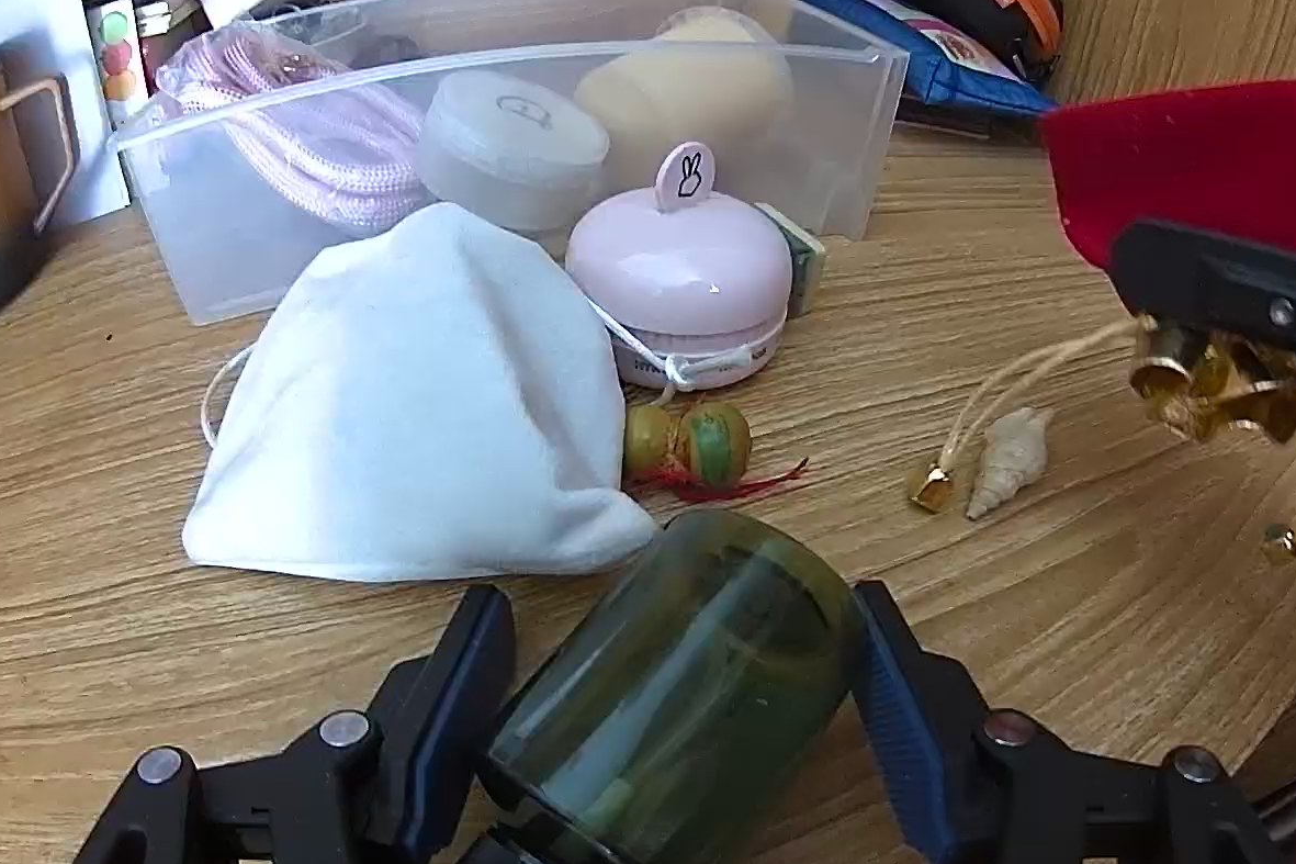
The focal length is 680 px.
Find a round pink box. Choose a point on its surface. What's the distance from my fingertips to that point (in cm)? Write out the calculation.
Where the fingertips would meet: pixel (679, 602), depth ≈ 13.1 cm
Round pink box: pixel (679, 288), depth ≈ 15.8 cm
Ahead = object depth − fingertip depth = 15.8 − 13.1 = 2.7 cm
Right of the fingertips ≈ 0.0 cm
Down from the fingertips ≈ -6.7 cm
Straight-line distance = √(ahead² + right² + down²) = √(2.7² + 0.0² + (-6.7)²) = 7.2 cm
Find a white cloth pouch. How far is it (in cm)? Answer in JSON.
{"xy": [427, 408], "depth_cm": 11.0}
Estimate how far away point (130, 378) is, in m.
0.165
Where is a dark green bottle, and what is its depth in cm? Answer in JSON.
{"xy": [679, 694], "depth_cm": 7.9}
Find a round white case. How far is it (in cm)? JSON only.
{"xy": [515, 145], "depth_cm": 18.4}
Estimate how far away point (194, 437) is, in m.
0.152
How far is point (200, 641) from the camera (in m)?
0.113
